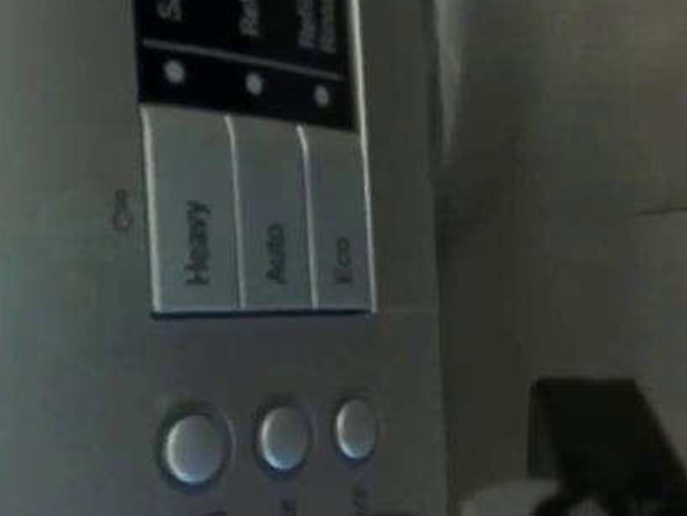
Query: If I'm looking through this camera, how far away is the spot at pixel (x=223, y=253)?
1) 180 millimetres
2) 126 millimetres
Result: 1
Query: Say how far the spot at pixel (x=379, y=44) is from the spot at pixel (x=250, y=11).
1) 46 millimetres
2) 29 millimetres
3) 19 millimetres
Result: 2
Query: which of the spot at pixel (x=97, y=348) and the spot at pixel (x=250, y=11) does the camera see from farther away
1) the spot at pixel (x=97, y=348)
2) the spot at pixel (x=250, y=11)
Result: 2
